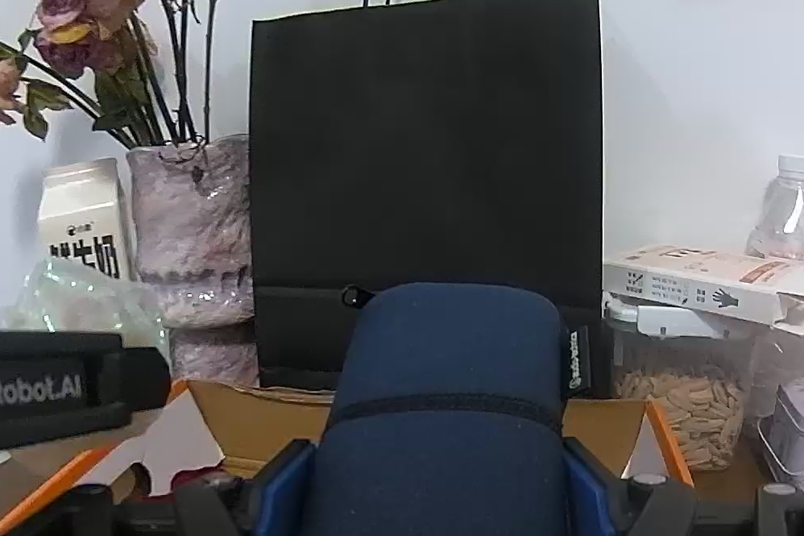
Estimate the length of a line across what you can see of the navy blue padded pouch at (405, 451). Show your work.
True size ≈ 5.3 cm
Opposite edges: (316, 452), (564, 451)
Size in pixels = √((564 − 316)² + (452 − 451)²) = 248 px
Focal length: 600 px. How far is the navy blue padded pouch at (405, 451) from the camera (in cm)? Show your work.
Depth = focal length × true size / size in pixels = 600 × 5.3 / 248 = 12.8 cm
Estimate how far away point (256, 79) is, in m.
0.392
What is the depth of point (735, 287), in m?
0.322
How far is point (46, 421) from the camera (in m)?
0.082
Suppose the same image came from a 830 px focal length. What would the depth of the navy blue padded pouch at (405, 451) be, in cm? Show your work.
Depth = focal length × true size / size in pixels = 830 × 5.3 / 248 = 17.7 cm
